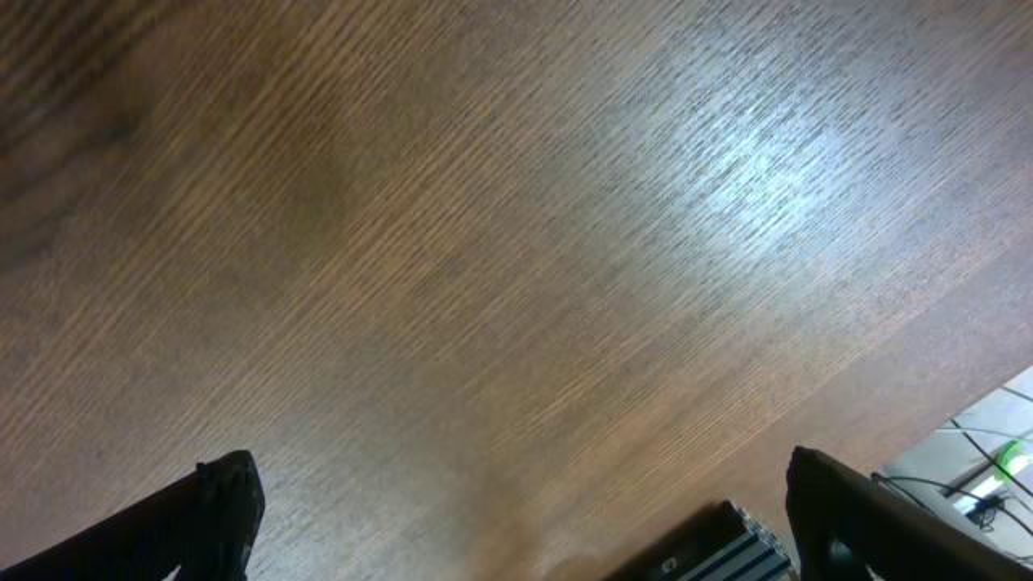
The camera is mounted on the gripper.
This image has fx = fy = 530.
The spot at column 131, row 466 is 0.0in above the table.
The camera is 6.9in above the table.
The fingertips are 4.4in off the table.
